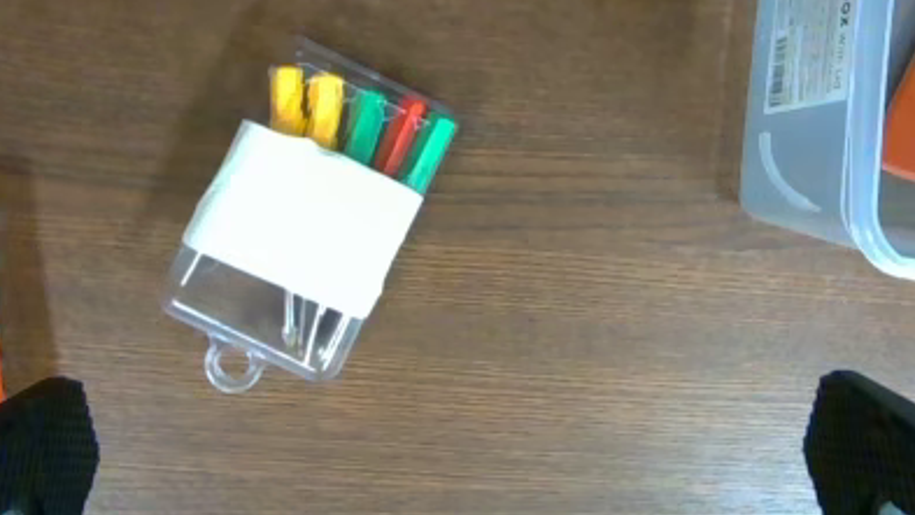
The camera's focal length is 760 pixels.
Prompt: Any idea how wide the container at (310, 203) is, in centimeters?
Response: 6.8

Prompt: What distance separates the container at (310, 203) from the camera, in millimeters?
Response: 265

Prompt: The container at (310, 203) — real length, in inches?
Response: 5.3

